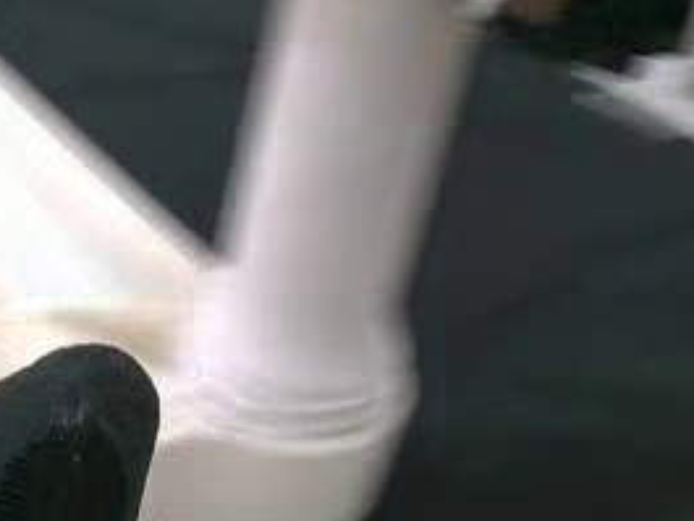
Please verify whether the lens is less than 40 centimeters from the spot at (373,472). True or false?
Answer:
True.
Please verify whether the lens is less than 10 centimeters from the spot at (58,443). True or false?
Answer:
True.
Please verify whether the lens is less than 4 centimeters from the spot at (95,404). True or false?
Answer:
False.
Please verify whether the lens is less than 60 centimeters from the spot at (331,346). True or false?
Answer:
True.
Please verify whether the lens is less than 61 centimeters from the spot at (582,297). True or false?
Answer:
True.
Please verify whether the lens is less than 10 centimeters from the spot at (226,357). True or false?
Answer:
False.
